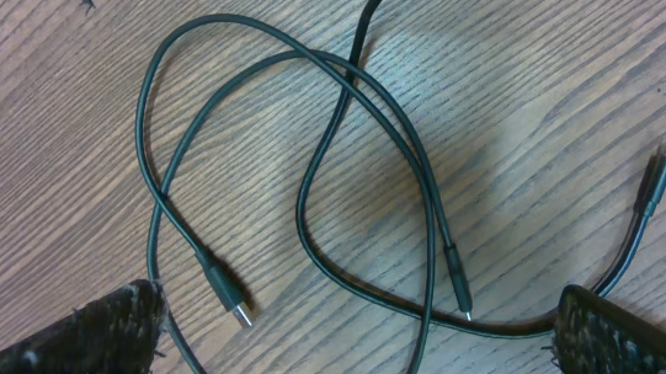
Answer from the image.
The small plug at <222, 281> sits 21.7 cm from the camera.
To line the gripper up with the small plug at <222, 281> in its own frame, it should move 7.8 cm to the left and 8.0 cm down.
